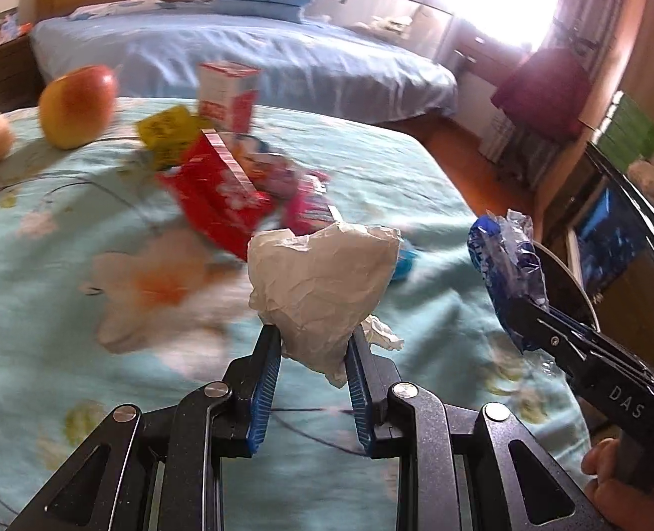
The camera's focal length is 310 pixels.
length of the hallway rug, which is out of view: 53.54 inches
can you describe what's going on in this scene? a black gripper is holding a crumpled piece of whitish paper over a table with a floral cloth, where fruit and colourful wrappers are lying around. on the right, a hand holds another black gripper with a shiny blue wrapper in it. there's a bed with blue bedding in the background.
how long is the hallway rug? 53.54 inches
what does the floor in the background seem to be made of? reddish-brown wood, or something that looks like it
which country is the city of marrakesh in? marrakesh is in morocco.
Can you tell how far the crumpled white paper tissue at (324, 281) is from the camera (inches)? No need to be exact. Answer in JSON. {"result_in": 4}
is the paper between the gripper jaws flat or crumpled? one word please crumpled
